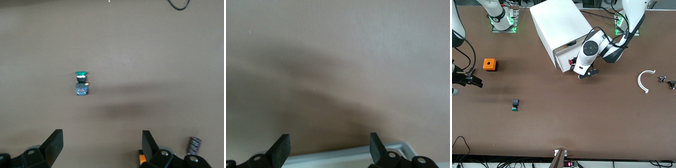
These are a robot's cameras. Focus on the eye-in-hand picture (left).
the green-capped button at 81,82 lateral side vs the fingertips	Left
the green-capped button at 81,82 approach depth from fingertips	0.291 m
